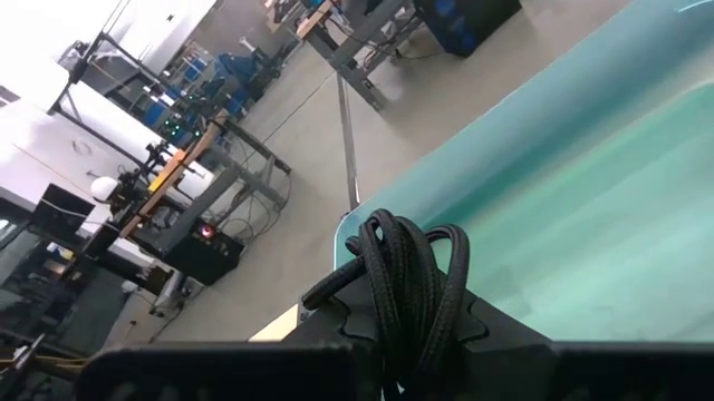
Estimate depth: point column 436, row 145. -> 2.0 meters
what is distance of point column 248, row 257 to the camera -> 2.9 meters
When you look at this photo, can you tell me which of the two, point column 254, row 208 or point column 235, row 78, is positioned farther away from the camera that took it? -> Point column 235, row 78
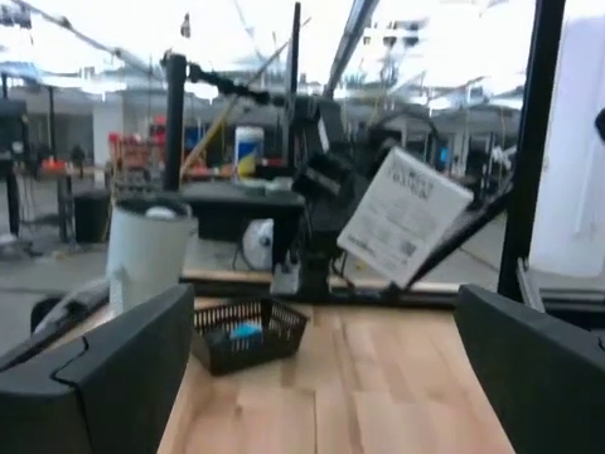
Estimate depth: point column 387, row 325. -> 0.5 meters
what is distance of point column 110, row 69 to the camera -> 3.6 meters
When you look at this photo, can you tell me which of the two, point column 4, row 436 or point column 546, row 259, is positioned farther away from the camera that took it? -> Point column 546, row 259
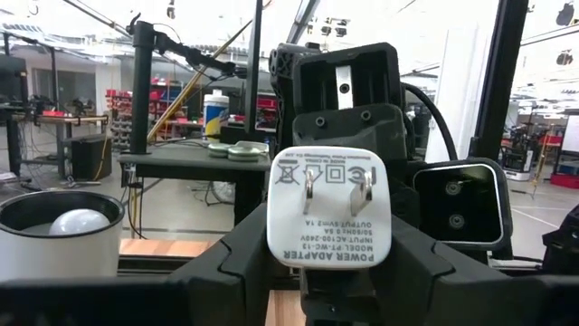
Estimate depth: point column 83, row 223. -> 0.3 meters
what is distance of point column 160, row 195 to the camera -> 3.3 meters
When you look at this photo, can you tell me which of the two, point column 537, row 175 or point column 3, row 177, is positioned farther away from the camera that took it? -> Point column 537, row 175
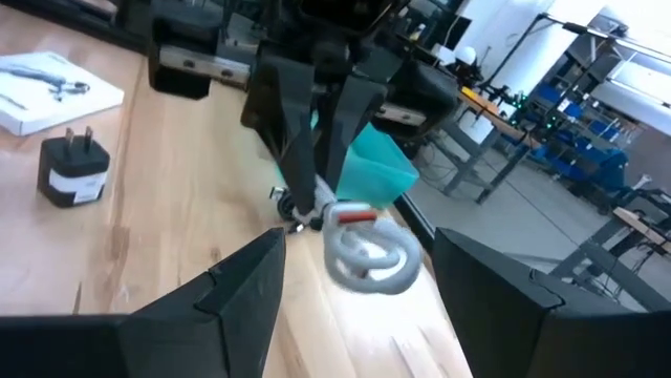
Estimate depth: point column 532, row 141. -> 3.0 meters
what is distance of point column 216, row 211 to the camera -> 0.3 meters
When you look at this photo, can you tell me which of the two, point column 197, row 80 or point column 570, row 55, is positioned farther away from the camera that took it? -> Point column 570, row 55
